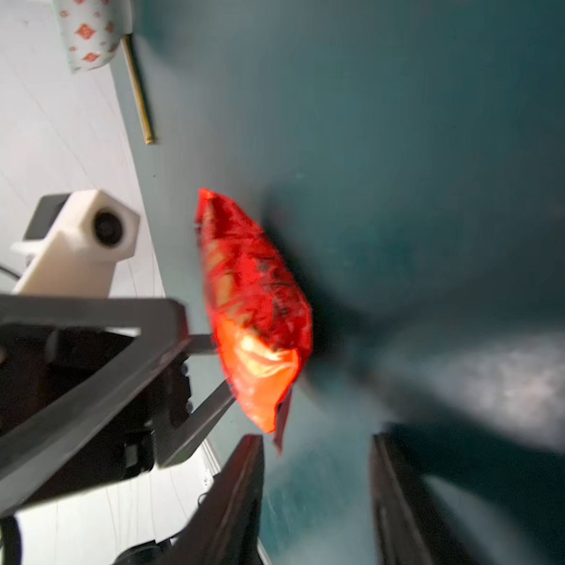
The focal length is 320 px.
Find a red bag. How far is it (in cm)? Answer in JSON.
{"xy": [259, 310], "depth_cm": 10.3}
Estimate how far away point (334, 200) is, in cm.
9.5
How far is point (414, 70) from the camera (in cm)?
6.5
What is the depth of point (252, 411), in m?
0.11
